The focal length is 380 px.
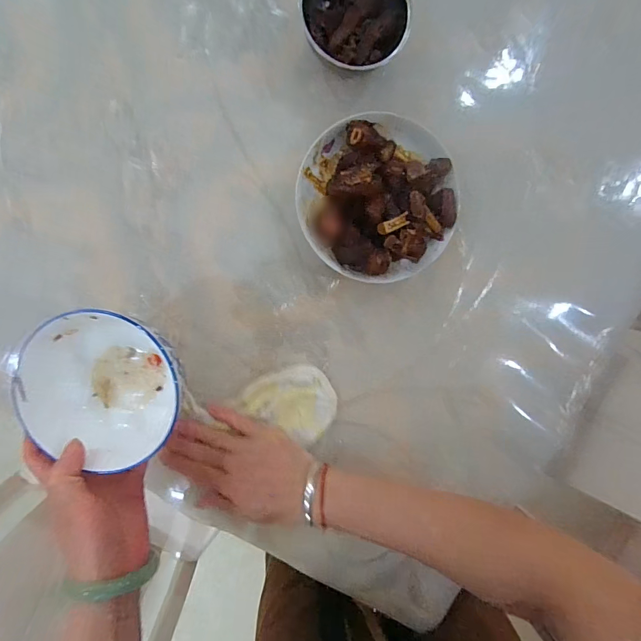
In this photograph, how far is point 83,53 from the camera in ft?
1.23

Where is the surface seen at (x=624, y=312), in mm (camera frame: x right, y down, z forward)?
(370, -9, 468)

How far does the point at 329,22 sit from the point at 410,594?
2.066ft

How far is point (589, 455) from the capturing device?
535 mm

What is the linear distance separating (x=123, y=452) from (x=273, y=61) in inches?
15.72

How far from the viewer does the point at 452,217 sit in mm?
392

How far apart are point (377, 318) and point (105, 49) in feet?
1.25

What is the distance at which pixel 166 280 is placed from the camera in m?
0.40

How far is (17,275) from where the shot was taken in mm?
384

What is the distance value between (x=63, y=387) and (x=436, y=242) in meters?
0.38

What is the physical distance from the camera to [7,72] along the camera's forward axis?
0.37 meters

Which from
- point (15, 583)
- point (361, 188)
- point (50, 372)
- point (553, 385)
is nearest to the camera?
point (50, 372)

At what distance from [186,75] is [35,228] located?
0.21 metres

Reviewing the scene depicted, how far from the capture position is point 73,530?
0.28 metres

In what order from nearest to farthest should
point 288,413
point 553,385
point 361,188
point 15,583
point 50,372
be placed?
point 50,372 → point 361,188 → point 288,413 → point 553,385 → point 15,583

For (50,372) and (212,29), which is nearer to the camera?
(50,372)

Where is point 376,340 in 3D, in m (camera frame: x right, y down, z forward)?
(0.063, 0.023, 0.431)

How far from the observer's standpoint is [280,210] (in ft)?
1.33

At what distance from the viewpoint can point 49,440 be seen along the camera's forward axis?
30.5 centimetres

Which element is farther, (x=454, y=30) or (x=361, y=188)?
(x=454, y=30)

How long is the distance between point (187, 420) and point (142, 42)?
14.88 inches

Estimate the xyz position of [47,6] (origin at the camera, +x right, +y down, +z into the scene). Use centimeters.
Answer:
(-26.0, -30.0, 36.7)

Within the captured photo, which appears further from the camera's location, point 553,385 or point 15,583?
point 15,583
